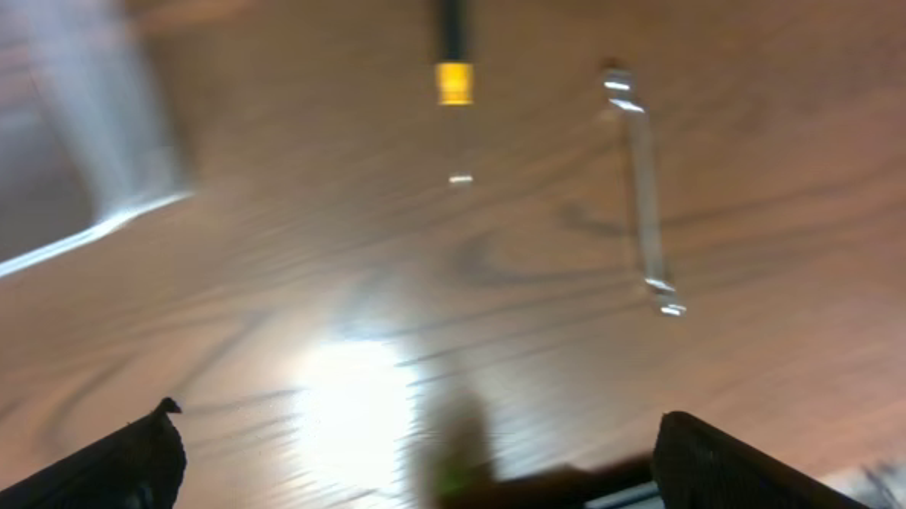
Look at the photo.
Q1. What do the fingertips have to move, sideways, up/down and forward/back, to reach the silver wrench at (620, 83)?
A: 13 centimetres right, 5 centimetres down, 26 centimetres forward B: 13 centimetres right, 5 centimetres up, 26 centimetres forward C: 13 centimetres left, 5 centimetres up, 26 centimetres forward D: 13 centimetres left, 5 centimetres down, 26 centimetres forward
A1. B: 13 centimetres right, 5 centimetres up, 26 centimetres forward

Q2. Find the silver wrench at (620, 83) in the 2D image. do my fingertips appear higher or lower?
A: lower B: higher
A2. A: lower

